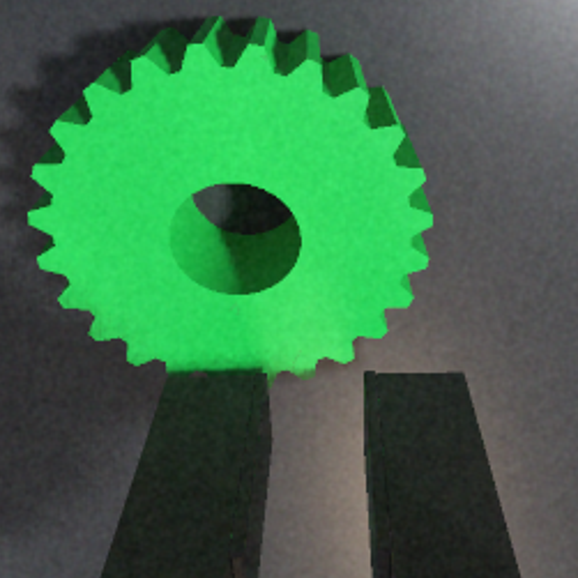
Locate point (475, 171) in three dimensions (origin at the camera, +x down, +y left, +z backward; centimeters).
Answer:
(-1.9, -2.9, -9.2)

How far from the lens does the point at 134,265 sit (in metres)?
0.084

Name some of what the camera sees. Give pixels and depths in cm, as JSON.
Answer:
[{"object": "gear", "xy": [247, 137], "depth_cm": 7.2}]

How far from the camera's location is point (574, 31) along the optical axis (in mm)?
78

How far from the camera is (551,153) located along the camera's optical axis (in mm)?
89

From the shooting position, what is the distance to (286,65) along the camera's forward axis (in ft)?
0.234

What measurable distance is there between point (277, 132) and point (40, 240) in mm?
49

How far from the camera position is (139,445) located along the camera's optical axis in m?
0.128

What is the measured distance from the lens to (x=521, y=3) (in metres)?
0.076

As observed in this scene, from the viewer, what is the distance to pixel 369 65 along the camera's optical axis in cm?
8.2

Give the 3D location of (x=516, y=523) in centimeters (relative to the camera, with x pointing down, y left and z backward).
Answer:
(5.1, -5.2, -14.3)

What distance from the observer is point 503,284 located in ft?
0.342
